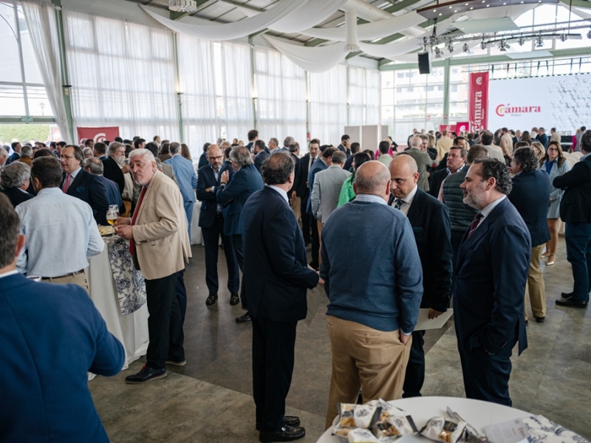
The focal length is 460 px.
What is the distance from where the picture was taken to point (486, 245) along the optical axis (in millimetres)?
2045

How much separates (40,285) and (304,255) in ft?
4.81

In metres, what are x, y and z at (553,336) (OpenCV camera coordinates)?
(2.13, 0.95, 3.83)

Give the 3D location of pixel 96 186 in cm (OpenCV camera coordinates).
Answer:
(-163, -29, 381)

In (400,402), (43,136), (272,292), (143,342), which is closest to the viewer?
(400,402)

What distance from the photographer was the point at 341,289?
80.0 inches

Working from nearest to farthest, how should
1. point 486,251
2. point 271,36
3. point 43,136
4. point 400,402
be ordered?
1. point 400,402
2. point 486,251
3. point 43,136
4. point 271,36

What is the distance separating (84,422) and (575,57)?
850 inches

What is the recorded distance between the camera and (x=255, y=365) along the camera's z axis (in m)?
2.60

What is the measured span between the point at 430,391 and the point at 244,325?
180 centimetres

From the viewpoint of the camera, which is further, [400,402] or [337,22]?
[337,22]

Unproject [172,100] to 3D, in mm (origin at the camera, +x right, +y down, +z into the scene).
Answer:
(-3282, -3223, 12398)

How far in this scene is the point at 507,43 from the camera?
16.9m

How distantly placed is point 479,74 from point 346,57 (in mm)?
5404

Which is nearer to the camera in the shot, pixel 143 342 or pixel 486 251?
pixel 486 251

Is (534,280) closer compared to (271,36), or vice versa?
(534,280)

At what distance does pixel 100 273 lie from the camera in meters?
3.31

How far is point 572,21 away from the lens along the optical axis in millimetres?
13281

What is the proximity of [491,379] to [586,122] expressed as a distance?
676 inches

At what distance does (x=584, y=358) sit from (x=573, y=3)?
45.9 ft

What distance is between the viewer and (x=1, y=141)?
9500 mm

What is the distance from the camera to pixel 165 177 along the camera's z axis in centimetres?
311

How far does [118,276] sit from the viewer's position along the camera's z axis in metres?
3.38
